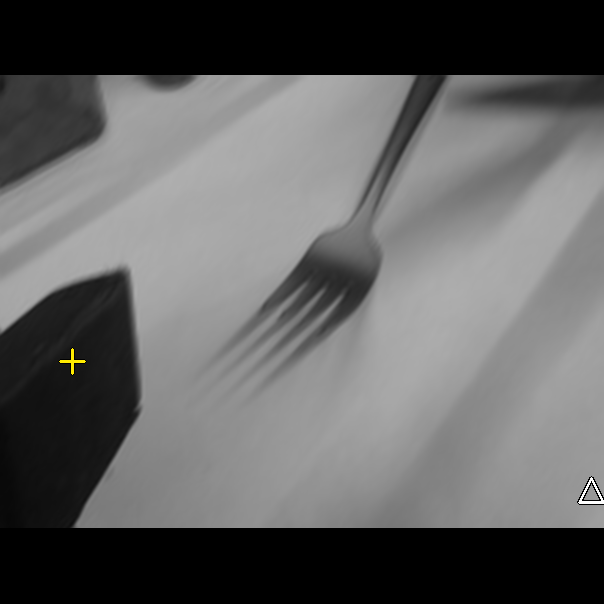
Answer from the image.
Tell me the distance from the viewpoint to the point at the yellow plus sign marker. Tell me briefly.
It's 8.0 centimeters away.
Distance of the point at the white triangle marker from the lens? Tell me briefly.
Estimated at 15.0 centimeters.
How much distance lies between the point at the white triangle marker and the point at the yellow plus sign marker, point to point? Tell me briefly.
About 13.1 centimeters apart.
